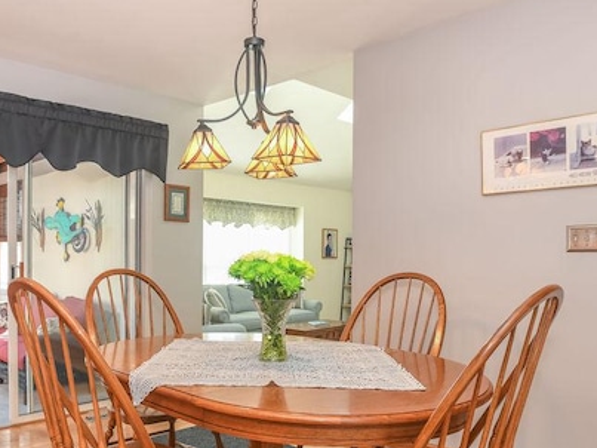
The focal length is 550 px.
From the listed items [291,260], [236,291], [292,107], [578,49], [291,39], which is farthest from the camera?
[236,291]

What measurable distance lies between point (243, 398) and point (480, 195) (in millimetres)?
1850

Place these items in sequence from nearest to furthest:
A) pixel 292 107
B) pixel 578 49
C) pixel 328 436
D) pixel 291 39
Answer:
pixel 328 436
pixel 578 49
pixel 291 39
pixel 292 107

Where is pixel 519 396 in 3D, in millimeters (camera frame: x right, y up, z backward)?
(563, -441, -1385)

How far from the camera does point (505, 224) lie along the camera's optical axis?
8.90ft

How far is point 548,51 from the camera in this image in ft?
8.66

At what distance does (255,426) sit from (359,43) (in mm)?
2524

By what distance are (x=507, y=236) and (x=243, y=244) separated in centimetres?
593

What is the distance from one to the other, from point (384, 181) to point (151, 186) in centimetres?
184

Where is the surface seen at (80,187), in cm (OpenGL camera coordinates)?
(-154, 25, -395)

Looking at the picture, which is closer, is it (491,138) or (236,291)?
(491,138)

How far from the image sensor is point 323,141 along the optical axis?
7.37 meters

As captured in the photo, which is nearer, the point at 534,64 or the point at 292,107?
the point at 534,64

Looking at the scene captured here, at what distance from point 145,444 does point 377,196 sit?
218 centimetres

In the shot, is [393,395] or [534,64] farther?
[534,64]

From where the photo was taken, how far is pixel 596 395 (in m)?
2.38

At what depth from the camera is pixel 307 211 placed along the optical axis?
9.01 meters

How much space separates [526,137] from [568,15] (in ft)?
1.80

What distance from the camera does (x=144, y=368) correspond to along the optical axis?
1.71 metres

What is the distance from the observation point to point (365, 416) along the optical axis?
1283mm

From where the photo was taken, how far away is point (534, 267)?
2602 mm

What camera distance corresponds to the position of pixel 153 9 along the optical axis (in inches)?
112

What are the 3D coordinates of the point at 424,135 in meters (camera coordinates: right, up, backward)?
(0.68, 0.47, -3.07)
